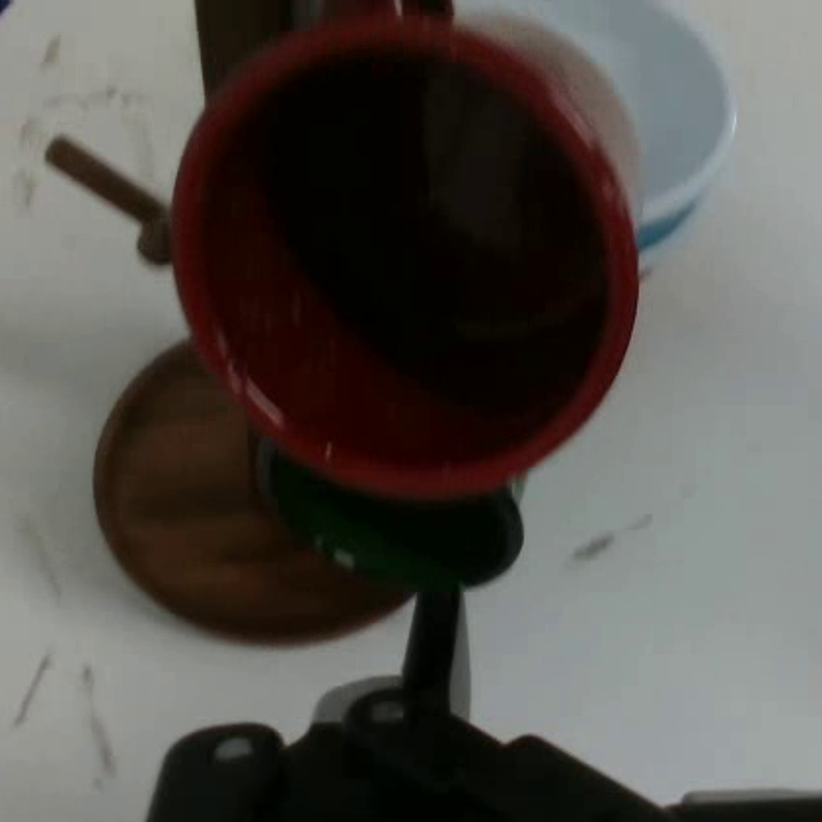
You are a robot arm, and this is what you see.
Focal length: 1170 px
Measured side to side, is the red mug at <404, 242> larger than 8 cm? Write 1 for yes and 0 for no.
1
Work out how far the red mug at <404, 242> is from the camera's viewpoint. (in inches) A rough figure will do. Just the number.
13
